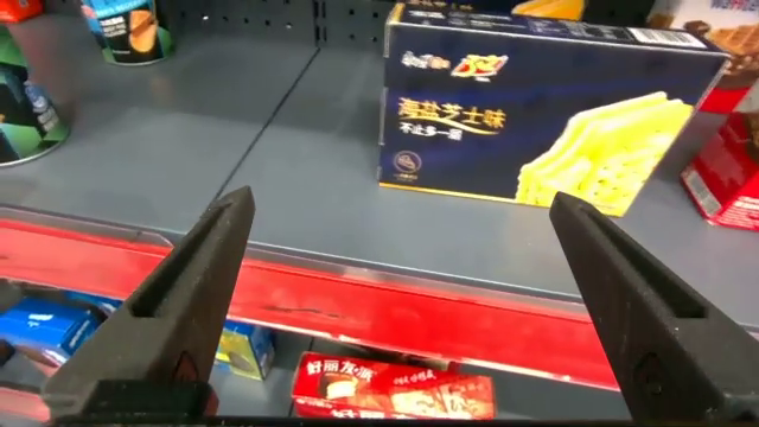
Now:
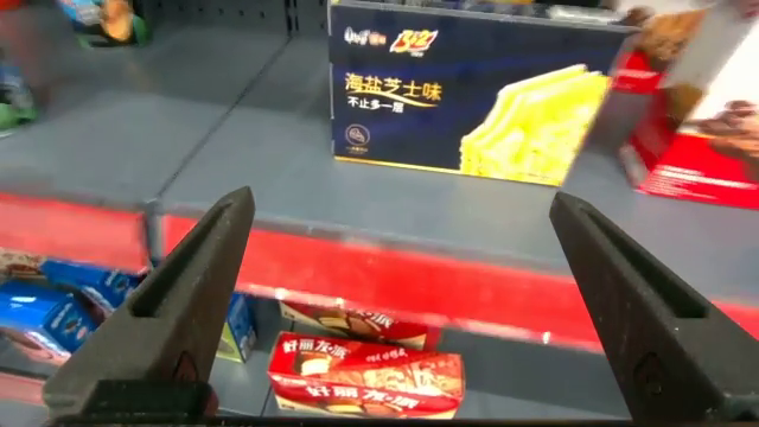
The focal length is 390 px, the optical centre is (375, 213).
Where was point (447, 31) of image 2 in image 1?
[517, 55]
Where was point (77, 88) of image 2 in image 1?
[103, 106]
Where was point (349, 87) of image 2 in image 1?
[403, 112]
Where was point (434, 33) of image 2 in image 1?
[503, 58]
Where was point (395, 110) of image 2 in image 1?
[452, 137]
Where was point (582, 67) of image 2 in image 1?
[662, 95]
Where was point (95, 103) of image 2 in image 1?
[123, 123]
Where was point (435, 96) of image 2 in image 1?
[498, 123]
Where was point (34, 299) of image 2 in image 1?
[52, 317]
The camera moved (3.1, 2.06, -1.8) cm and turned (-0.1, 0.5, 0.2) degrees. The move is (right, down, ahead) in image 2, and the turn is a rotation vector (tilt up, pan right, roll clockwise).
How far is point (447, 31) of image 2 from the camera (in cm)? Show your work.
In image 1: (517, 55)
Lens distortion: small
With the camera's turn undone = (517, 55) rotated by (0.1, -0.5, -0.2) degrees = (513, 54)
Parallax in x = 513 - 447 = 66 px
Pixels from centre = 513 - 375 = 138 px
Depth = (focal length × move right - pixels from centre × move ahead) / parallax = (390 × 3.1 - 138 × (-1.8)) / 66 = (1209 - (-248.4)) / 66 = 1457.4 / 66 = 22.1 cm
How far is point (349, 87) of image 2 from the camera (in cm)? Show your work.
In image 1: (403, 112)
Lens distortion: small
With the camera's turn undone = (403, 112) rotated by (0.1, -0.5, -0.2) degrees = (399, 111)
Parallax in x = 399 - 349 = 50 px
Pixels from centre = 399 - 375 = 24 px
Depth = (focal length × move right - pixels from centre × move ahead) / parallax = (390 × 3.1 - 24 × (-1.8)) / 50 = (1209 - (-43.2)) / 50 = 1252.2 / 50 = 25.0 cm
